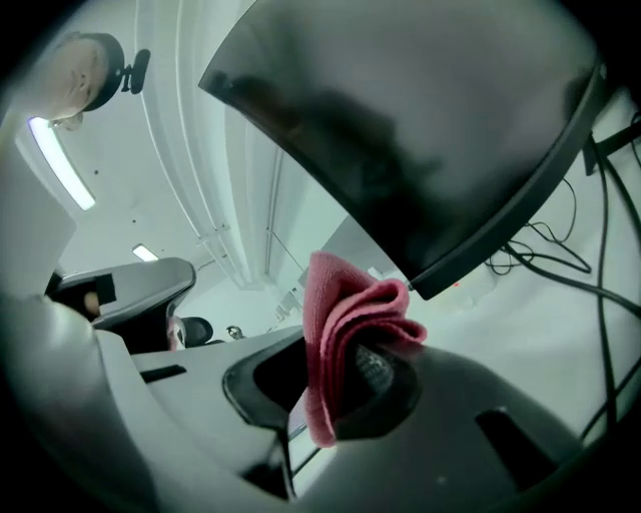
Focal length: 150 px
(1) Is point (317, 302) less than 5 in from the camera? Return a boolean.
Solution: true
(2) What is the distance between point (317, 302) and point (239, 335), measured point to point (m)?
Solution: 2.407 m
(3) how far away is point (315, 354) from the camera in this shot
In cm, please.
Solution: 7.8 cm
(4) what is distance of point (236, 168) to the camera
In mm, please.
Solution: 1047 mm
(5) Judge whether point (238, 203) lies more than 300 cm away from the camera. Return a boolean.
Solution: false
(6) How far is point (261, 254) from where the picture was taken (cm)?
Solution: 245.9 cm
